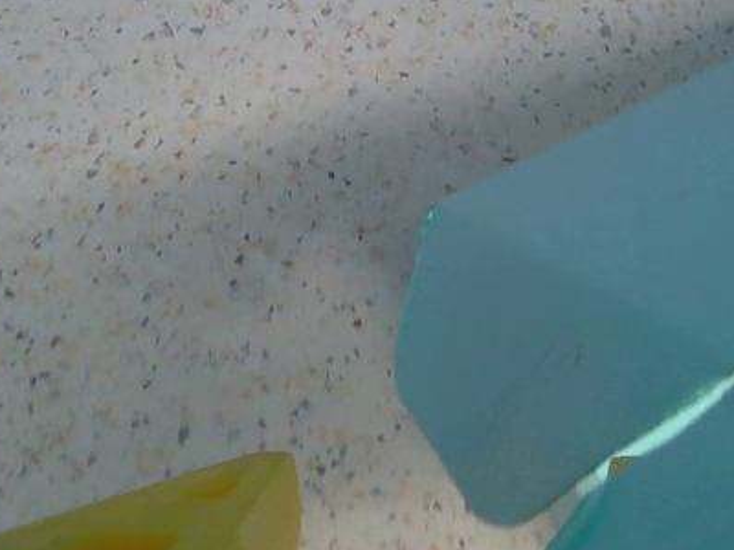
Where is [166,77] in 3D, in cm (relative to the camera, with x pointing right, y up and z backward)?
(-6.2, 6.2, -22.6)

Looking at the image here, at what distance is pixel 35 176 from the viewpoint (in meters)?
0.218

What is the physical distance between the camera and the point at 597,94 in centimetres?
22.0

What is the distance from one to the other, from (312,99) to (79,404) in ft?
0.357

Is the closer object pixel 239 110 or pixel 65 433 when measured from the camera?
pixel 65 433

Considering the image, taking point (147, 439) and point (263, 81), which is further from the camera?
point (263, 81)

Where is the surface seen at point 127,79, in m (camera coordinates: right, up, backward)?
(-0.074, 0.061, -0.226)

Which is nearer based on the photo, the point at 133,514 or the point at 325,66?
the point at 133,514

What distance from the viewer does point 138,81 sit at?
0.226 m

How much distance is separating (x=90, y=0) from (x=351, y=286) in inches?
5.03

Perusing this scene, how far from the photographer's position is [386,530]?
189 mm

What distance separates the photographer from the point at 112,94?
0.737 feet

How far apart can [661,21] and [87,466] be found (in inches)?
8.63

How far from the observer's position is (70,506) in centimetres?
19.4

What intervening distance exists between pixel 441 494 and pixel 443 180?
0.293 feet

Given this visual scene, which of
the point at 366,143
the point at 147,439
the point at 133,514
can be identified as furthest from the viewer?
the point at 366,143

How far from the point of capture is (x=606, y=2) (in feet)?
0.749

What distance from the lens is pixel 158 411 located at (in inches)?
7.84

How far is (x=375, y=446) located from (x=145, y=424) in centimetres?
6.1

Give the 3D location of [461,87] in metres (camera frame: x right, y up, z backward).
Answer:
(0.030, 0.060, -0.222)

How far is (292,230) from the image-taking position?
0.211 meters

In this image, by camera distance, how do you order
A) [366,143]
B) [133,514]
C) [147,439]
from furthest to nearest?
[366,143], [147,439], [133,514]
